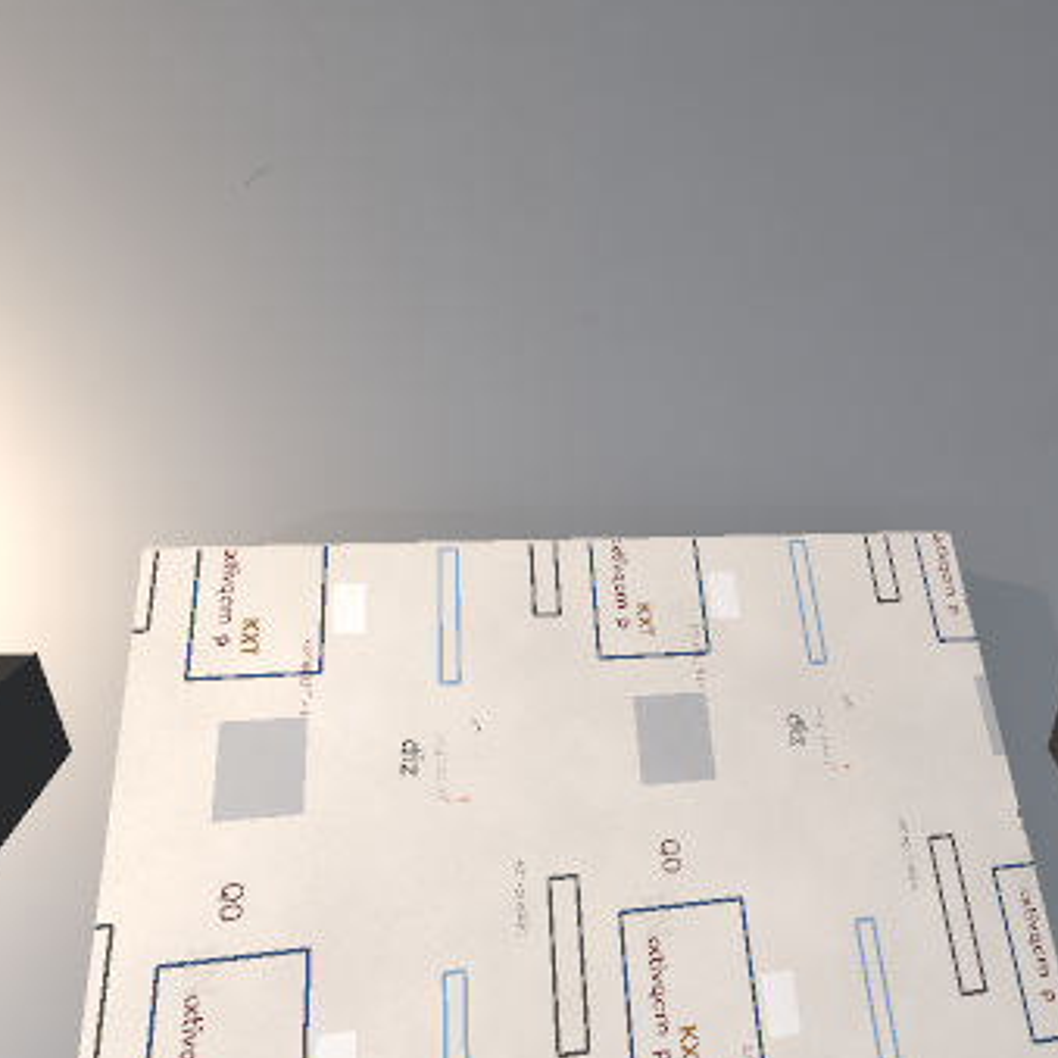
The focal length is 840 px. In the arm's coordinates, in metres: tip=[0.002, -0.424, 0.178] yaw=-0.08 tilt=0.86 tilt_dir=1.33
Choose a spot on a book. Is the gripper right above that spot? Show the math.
Book: pixel (566, 831)
Where the gripper would land if lowered vertically: (498, 786)
Gap right in the image: about 0.014 m
Gap up in the image: about -0.008 m
Image right, in the arm's axes = (cos(yaw), sin(yaw)) = (cos(-0.08), sin(-0.08)) = (0.997, -0.080)
Image up, in the arm's axes = (-sin(yaw), cos(yaw)) = (0.080, 0.997)
Move = gap right * image right + gap up * image up = 0.014 * (0.997, -0.080) + (-0.008) * (0.080, 0.997) = (0.013, -0.009) m
Target = tip + move = (0.002, -0.424) + (0.013, -0.009) = (0.015, -0.433) m
Length of the move = sqrt(0.013^2 + (-0.009)^2) = 0.016 m
Lined up (within 0.02 m)? 0.016 < 0.02, so yes
